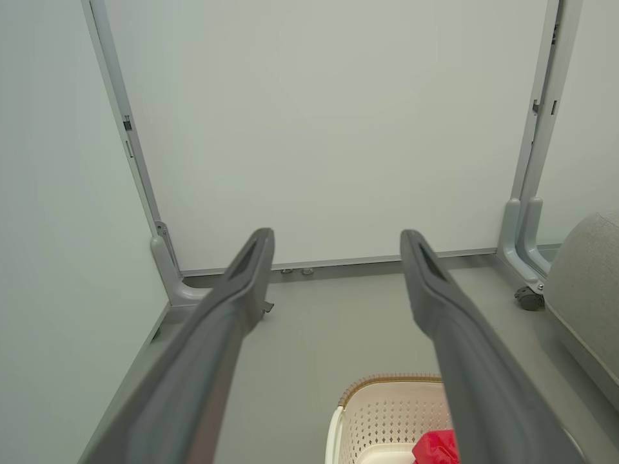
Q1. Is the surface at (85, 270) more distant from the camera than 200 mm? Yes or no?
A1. Yes

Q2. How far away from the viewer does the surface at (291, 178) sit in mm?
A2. 801

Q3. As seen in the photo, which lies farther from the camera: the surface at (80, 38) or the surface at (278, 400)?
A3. surface at (278, 400)

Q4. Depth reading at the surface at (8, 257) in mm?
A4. 392

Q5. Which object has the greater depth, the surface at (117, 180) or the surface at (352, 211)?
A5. surface at (352, 211)

